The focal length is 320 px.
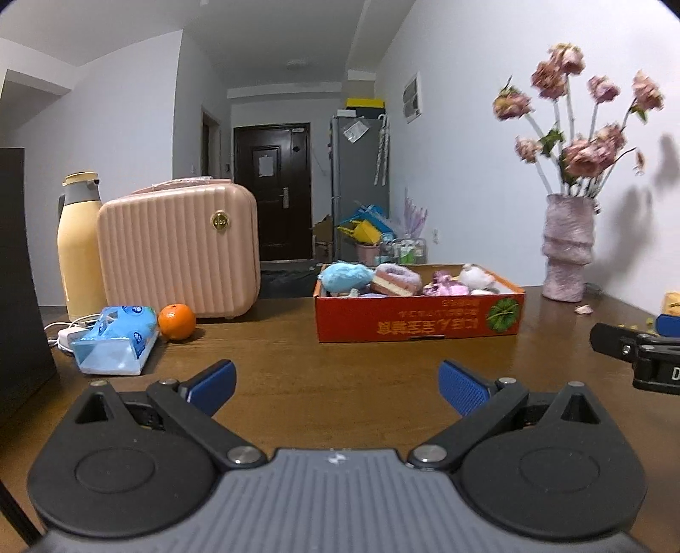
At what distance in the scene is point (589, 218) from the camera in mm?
521

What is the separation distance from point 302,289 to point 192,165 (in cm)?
237.2

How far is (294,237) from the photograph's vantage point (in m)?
4.840

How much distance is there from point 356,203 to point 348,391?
2.874 metres

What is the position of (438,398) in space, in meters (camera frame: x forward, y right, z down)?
(0.316, 0.108, 0.123)

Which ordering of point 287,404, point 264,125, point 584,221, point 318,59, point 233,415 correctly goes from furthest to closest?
point 264,125 > point 318,59 > point 584,221 > point 287,404 > point 233,415

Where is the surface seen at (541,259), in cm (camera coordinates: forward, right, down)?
(96.0, 71.8, -8.8)

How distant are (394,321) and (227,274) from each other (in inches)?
11.06

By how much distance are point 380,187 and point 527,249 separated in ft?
7.182

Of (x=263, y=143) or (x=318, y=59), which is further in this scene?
(x=263, y=143)

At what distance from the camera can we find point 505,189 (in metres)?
1.141

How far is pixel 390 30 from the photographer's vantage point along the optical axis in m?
2.211

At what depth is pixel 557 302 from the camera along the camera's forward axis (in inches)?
23.12

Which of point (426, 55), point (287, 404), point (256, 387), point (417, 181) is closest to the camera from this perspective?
point (287, 404)

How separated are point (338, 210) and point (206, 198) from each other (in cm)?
265.8

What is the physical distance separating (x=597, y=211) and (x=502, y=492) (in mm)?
762

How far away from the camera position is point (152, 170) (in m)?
2.316

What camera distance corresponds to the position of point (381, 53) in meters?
2.728

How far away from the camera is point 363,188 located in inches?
119.38

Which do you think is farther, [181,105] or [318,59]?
[318,59]

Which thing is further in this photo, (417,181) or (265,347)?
(417,181)

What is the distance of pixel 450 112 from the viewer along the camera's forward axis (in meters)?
1.533

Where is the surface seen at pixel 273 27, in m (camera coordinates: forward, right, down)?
(2.286, -0.633, -2.483)
